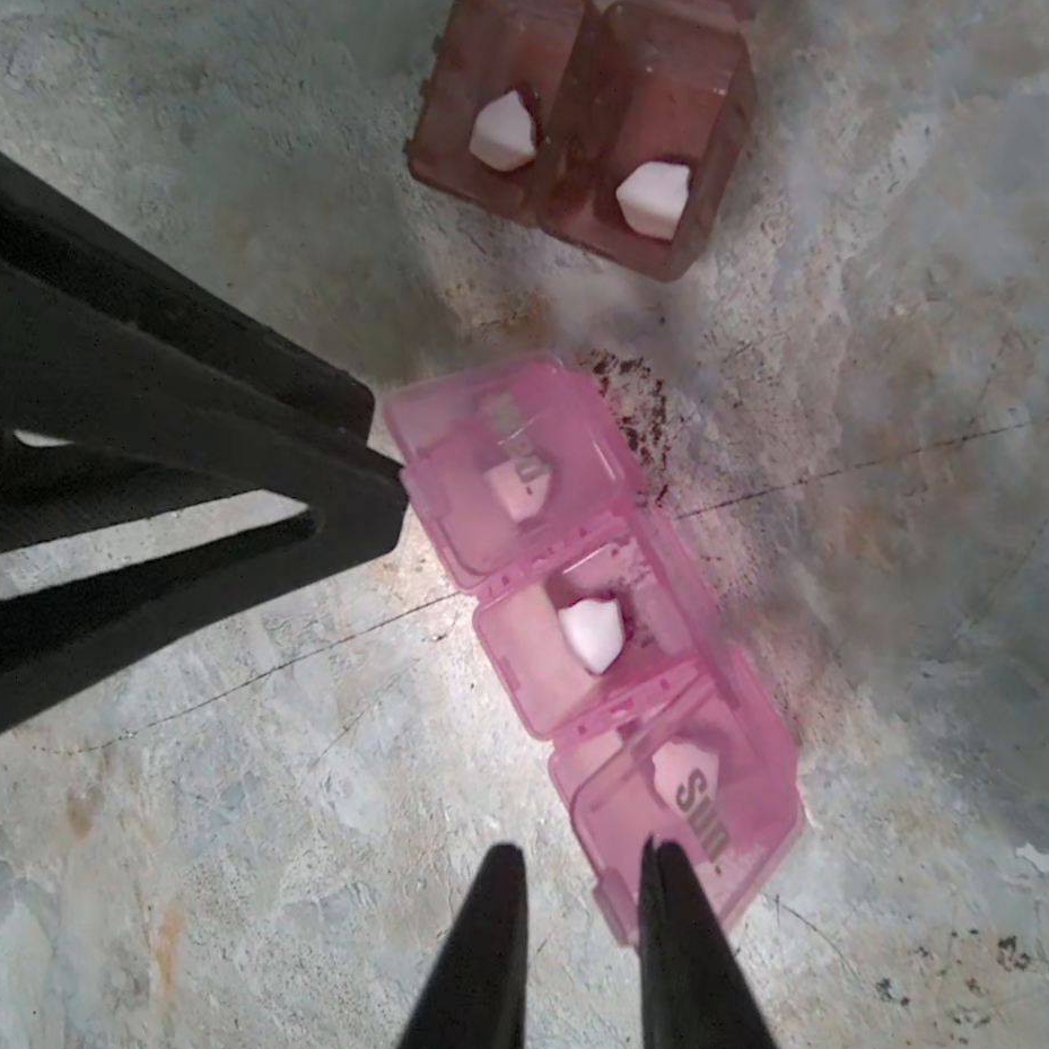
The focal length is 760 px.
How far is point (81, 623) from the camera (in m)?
0.106
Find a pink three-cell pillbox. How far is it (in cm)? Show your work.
Pixel: (670, 737)
Edge pixels: (506, 686), (711, 591)
Apparent size = √((711 - 506)² + (686 - 591)²) = 226 px
Physical size ≈ 4.5 cm
Depth = focal length · physical size / apparent size = 760 · 4.5 / 226 = 15.1 cm
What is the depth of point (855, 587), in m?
0.142
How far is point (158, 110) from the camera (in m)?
0.192
